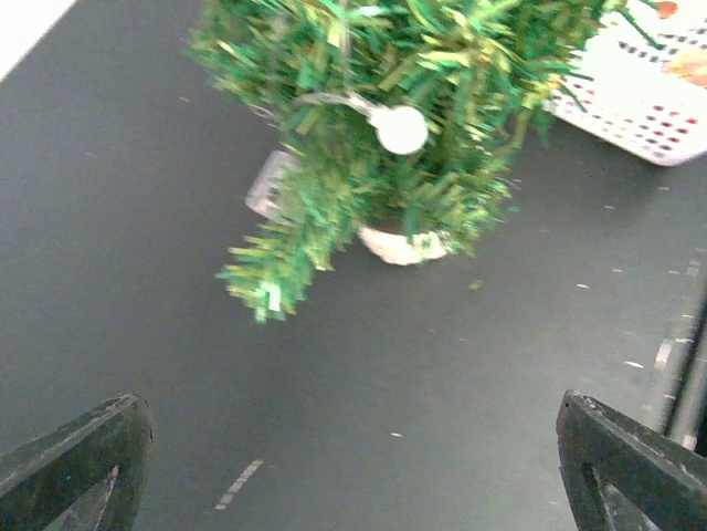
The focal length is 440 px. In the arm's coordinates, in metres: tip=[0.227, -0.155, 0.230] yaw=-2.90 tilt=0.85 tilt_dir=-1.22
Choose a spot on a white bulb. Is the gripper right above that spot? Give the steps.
White bulb: at (401, 127)
Going straight down, the gripper lands at: (400, 442)
Error right in the image ≈ 0.012 m
Error up in the image ≈ 0.092 m
Image right, in the arm's axes = (cos(yaw), sin(yaw)) = (cos(-2.90), sin(-2.90)) = (-0.971, -0.239)
Image up, in the arm's axes = (-sin(yaw), cos(yaw)) = (0.239, -0.971)
Move = error right × image right + error up × image up = 0.012 × (-0.971, -0.239) + 0.092 × (0.239, -0.971) = (0.010, -0.092) m
Target = tip + move = (0.227, -0.155) + (0.010, -0.092) = (0.237, -0.247) m
Length of the move = √(0.010² + (-0.092)²) = 0.093 m
Lined up (within 0.02 m)? 0.093 ≥ 0.02, so no
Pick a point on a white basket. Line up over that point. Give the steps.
White basket: at (646, 111)
Going straight down, the gripper lands at: (400, 442)
Error right in the image ≈ 0.174 m
Error up in the image ≈ 0.203 m
Image right, in the arm's axes = (cos(yaw), sin(yaw)) = (cos(-2.90), sin(-2.90)) = (-0.971, -0.239)
Image up, in the arm's axes = (-sin(yaw), cos(yaw)) = (0.239, -0.971)
Move = error right × image right + error up × image up = 0.174 × (-0.971, -0.239) + 0.203 × (0.239, -0.971) = (-0.120, -0.239) m
Target = tip + move = (0.227, -0.155) + (-0.120, -0.239) = (0.107, -0.394) m
Length of the move = √((-0.120)² + (-0.239)²) = 0.267 m
Already lined up (within 0.02 m)? 0.267 ≥ 0.02, so no
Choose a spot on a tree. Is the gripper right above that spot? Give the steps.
Tree: at (477, 65)
Going straight down, the gripper lands at: (400, 442)
Error right in the image ≈ 0.032 m
Error up in the image ≈ 0.084 m
Image right, in the arm's axes = (cos(yaw), sin(yaw)) = (cos(-2.90), sin(-2.90)) = (-0.971, -0.239)
Image up, in the arm's axes = (-sin(yaw), cos(yaw)) = (0.239, -0.971)
Move = error right × image right + error up × image up = 0.032 × (-0.971, -0.239) + 0.084 × (0.239, -0.971) = (-0.011, -0.089) m
Target = tip + move = (0.227, -0.155) + (-0.011, -0.089) = (0.216, -0.244) m
Length of the move = √((-0.011)² + (-0.089)²) = 0.090 m
Lined up (within 0.02 m)? 0.090 ≥ 0.02, so no
